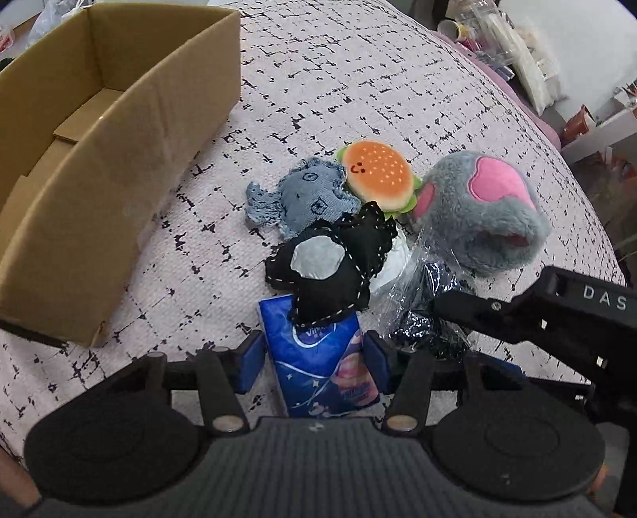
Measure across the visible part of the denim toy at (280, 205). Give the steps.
Physical size ≈ 6.7 cm
Opposite edges: (245, 220), (346, 179)
Apparent size = √((346 − 245)² + (220 − 179)²) = 109 px
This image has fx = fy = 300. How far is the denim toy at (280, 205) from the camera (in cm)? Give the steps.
Depth = focal length × physical size ÷ apparent size = 300 × 6.7 ÷ 109 = 18.4 cm
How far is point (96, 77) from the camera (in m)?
0.17
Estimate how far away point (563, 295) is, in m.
0.08
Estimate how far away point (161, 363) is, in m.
0.08
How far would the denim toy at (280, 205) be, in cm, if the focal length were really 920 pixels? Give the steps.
Depth = focal length × physical size ÷ apparent size = 920 × 6.7 ÷ 109 = 56.6 cm
